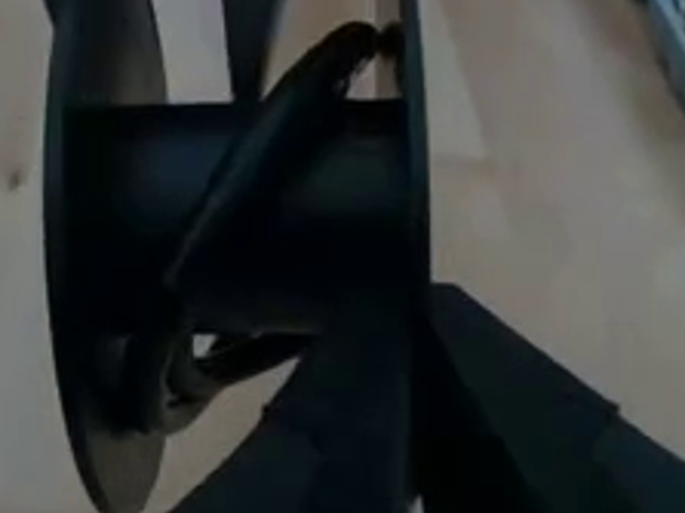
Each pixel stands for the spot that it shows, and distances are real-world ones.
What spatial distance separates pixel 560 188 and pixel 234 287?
271 millimetres

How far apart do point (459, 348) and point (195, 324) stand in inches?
1.84

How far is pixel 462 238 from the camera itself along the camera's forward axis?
1.151ft

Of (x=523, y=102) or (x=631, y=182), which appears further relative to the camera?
(x=523, y=102)

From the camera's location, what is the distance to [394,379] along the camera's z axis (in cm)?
8.2

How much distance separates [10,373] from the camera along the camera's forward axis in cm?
29.6

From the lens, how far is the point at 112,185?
0.12 metres

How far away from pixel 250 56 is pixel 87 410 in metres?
0.06

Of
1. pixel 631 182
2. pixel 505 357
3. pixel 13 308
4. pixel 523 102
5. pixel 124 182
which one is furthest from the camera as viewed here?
pixel 523 102

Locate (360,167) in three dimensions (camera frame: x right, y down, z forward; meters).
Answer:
(0.002, -0.011, 0.121)

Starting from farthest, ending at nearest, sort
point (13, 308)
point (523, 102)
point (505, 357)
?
point (523, 102) → point (13, 308) → point (505, 357)

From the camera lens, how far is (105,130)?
0.12 metres

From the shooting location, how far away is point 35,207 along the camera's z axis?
0.34 metres

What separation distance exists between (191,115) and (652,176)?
0.29 meters

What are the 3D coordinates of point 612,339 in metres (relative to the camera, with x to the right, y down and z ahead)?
(0.086, 0.026, 0.324)

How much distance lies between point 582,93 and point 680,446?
6.78 inches

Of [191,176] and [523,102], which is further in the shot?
[523,102]

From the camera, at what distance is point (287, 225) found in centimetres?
12.0

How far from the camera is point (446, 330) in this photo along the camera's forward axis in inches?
3.61

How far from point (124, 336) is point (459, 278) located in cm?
22.3

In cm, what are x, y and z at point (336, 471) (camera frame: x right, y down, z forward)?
(0.0, 1.4, 6.7)

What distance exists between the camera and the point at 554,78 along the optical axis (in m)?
0.42

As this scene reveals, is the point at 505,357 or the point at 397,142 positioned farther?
the point at 397,142
